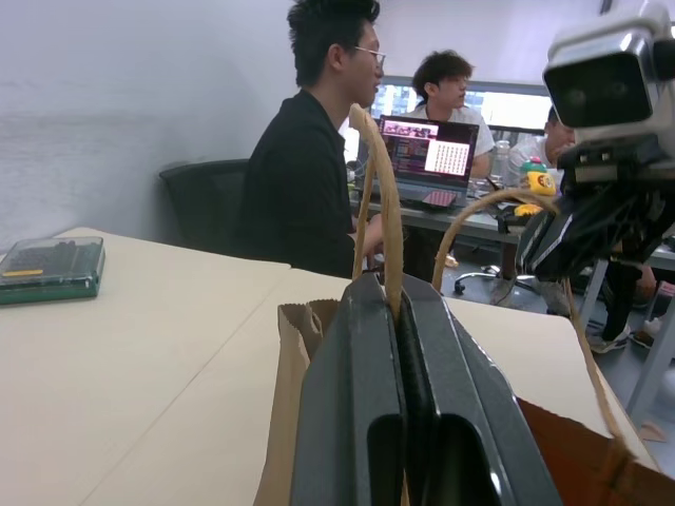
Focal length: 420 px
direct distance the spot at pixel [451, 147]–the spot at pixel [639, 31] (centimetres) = 116.3
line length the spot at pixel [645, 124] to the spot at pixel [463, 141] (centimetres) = 115.1
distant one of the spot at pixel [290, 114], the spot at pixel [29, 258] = spot at pixel [290, 114]
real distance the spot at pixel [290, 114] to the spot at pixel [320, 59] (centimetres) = 13.5
